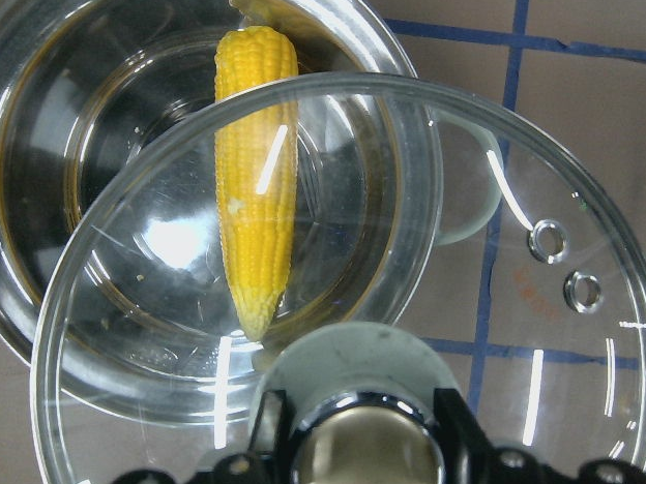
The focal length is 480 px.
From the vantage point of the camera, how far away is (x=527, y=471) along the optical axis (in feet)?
0.347

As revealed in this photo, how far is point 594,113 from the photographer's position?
1.192 feet

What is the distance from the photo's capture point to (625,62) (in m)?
0.362

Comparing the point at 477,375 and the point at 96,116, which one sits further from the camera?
the point at 477,375

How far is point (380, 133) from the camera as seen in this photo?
25.0 centimetres

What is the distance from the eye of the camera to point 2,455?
36.7 centimetres

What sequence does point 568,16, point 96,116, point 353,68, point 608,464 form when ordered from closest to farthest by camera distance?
point 608,464
point 353,68
point 96,116
point 568,16

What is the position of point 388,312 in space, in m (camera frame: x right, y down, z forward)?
(0.032, 0.035, 0.237)

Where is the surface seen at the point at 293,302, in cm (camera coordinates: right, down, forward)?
(-1.8, 3.7, 29.4)

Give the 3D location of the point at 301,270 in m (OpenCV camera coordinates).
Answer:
(-0.013, 0.017, 0.293)

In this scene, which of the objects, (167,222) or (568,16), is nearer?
(167,222)

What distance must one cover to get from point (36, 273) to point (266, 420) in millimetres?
191

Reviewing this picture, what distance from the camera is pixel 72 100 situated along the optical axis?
0.279 metres

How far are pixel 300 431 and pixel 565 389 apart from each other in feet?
1.047

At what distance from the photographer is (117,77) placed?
0.293m

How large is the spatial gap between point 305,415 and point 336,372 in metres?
0.019

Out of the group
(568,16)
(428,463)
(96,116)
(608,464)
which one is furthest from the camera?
(568,16)

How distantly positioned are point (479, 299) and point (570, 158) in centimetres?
20.1

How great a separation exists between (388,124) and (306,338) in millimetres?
131

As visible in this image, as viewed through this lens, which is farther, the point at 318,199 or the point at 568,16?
the point at 568,16

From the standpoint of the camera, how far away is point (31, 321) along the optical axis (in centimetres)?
24.7

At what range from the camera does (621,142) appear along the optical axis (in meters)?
0.365

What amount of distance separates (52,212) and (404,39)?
0.878ft
